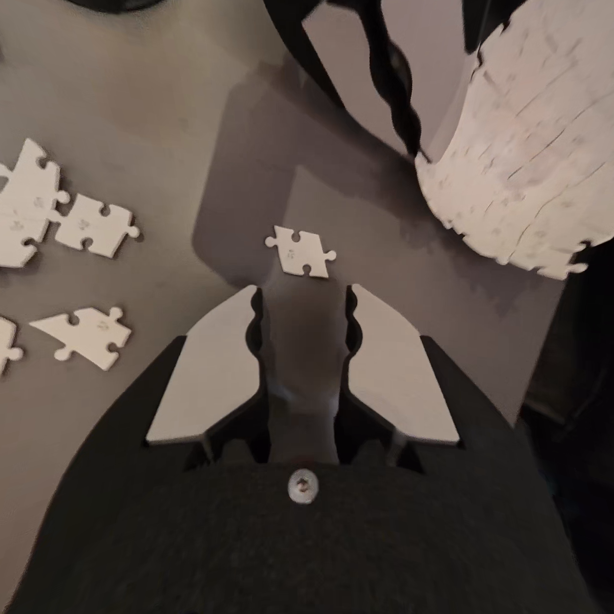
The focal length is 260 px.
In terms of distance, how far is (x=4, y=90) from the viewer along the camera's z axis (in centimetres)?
13.3

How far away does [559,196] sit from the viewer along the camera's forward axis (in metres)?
0.15

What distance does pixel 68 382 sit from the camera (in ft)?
0.43

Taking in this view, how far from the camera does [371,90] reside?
12.5 cm

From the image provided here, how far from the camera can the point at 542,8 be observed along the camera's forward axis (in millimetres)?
117

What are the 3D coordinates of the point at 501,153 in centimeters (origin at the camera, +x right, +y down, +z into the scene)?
(11.9, -9.4, 15.8)

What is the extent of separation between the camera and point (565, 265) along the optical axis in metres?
0.14

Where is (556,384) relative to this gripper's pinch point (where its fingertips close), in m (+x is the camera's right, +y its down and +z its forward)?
(0.222, 0.079, 0.085)

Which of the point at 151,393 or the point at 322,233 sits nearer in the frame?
the point at 151,393

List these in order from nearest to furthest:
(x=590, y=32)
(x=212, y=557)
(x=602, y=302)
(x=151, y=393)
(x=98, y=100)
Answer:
(x=212, y=557)
(x=151, y=393)
(x=590, y=32)
(x=98, y=100)
(x=602, y=302)

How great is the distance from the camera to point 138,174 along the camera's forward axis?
14.2 cm

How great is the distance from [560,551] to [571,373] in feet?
0.83

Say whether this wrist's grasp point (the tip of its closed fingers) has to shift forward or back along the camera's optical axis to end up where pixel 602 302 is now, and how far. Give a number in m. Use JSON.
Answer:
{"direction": "forward", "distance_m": 0.065}

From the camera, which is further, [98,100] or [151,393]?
[98,100]

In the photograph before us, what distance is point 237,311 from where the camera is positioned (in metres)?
0.10

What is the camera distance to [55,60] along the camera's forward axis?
13.8 cm

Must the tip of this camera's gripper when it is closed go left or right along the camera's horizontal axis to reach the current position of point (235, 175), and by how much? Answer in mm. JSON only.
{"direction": "left", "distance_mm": 41}

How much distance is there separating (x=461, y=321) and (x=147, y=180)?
210 mm

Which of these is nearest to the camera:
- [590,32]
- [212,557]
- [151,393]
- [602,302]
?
[212,557]

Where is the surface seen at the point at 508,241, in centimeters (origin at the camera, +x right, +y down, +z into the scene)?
(12.0, -3.9, 15.3)

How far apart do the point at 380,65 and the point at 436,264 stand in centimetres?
11.2

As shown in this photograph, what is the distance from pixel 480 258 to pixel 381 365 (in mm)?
146

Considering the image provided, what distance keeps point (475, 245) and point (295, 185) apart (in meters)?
0.11

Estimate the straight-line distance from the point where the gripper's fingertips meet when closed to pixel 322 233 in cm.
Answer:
4.1

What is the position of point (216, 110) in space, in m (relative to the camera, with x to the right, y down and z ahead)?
(-0.053, -0.116, 0.152)

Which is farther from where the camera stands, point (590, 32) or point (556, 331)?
point (556, 331)

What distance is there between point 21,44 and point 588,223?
31.8 cm
